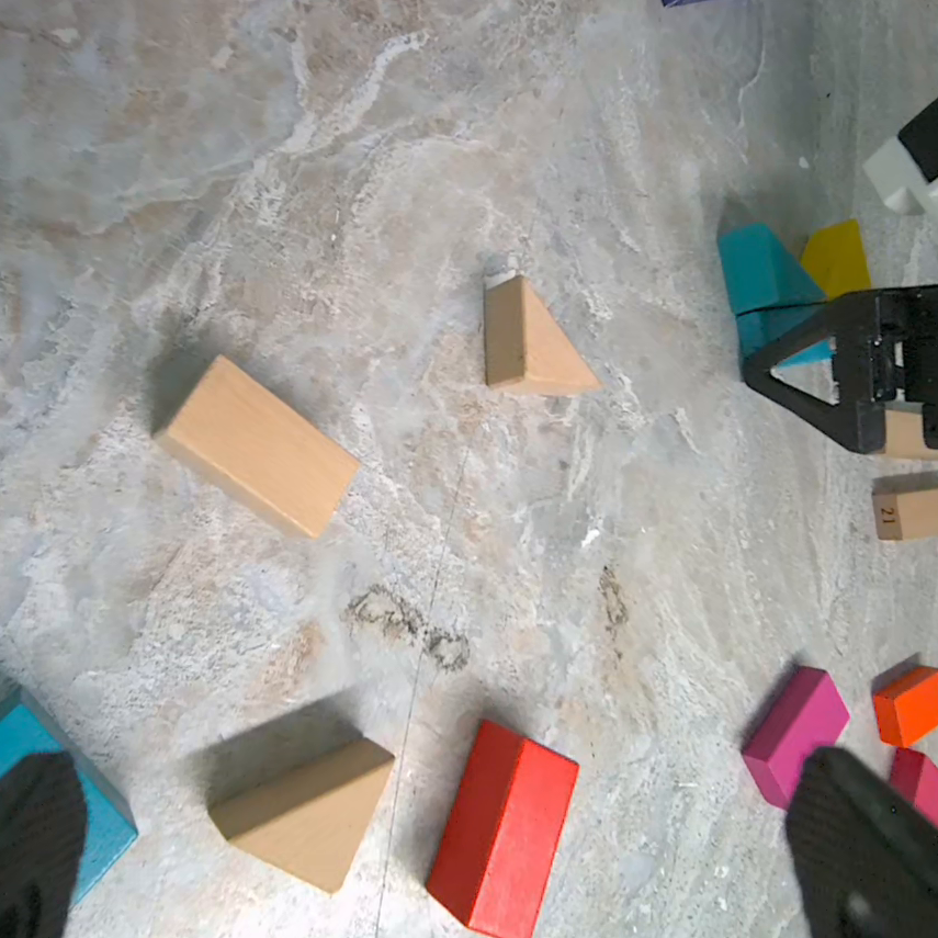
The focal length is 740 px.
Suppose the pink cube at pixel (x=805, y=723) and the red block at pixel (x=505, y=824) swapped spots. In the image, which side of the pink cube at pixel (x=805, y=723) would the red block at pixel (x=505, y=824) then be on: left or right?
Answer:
right
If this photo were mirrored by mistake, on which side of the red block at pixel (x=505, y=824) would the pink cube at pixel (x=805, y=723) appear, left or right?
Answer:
left
